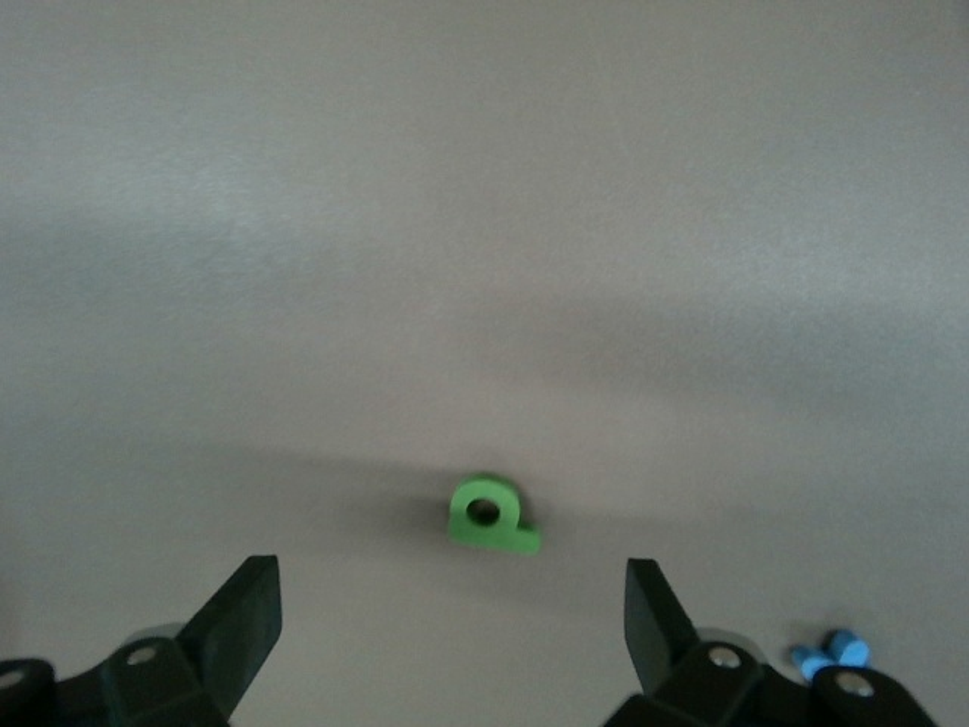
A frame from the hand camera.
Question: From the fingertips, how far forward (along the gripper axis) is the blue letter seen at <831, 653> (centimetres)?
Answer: 4.1cm

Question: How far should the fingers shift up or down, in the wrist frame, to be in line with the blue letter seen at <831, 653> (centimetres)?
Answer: down: 4.3cm

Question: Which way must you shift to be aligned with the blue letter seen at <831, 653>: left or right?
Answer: right

